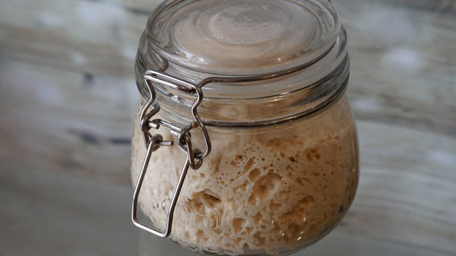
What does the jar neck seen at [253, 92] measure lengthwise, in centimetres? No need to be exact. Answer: 9 cm.
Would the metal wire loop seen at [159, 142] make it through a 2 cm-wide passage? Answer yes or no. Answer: No.
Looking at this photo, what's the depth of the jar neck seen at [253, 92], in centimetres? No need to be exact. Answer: 33 cm.
